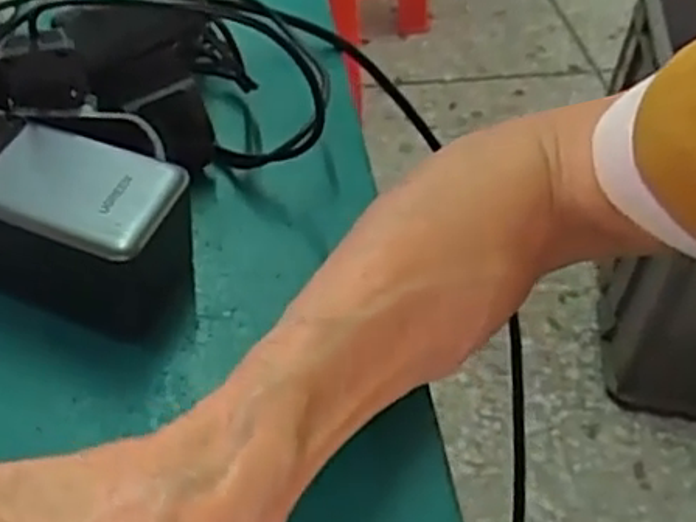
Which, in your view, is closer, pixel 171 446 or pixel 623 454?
pixel 171 446

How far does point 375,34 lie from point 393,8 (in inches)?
2.61

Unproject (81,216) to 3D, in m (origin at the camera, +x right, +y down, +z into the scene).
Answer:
(-0.096, -0.016, 0.304)

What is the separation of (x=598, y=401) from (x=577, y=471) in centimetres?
10.9

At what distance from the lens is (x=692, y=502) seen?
47.06 inches

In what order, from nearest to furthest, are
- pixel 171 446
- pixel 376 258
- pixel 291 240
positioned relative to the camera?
pixel 171 446 < pixel 376 258 < pixel 291 240

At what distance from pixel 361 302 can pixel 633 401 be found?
1059 mm

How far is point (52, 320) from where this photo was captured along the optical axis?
0.330m

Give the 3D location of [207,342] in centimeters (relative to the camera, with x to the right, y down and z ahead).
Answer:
(-5.4, 3.1, 33.5)

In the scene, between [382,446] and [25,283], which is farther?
[25,283]

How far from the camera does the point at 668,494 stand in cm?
120.1

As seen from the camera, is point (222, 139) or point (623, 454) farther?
point (623, 454)

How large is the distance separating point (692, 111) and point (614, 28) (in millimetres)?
1694

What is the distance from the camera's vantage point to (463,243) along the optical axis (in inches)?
12.31

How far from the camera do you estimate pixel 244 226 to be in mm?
381

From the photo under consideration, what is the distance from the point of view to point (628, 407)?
1274 millimetres

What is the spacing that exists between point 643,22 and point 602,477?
2.073 ft

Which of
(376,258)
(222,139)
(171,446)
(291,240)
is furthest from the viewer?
(222,139)

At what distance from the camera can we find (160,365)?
0.325m

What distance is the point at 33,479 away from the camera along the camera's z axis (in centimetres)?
18.5

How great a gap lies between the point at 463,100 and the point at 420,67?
13.2cm

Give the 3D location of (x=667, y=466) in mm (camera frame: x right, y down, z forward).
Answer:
(379, 251, 1225)

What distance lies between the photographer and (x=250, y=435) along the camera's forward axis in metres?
0.210
